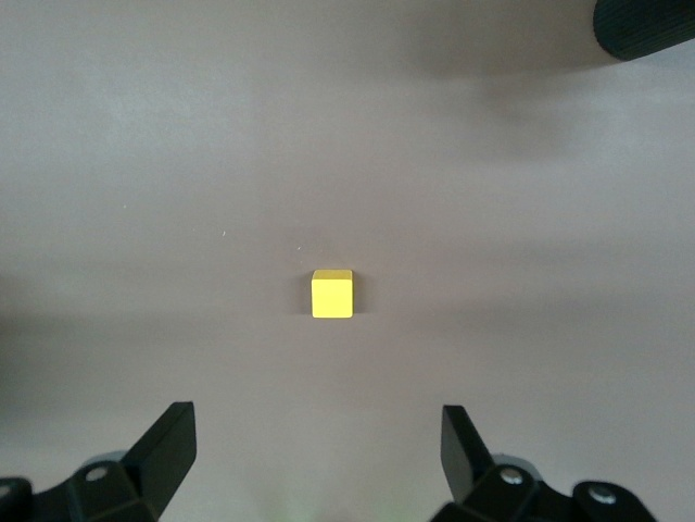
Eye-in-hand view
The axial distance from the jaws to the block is 13.5 inches.
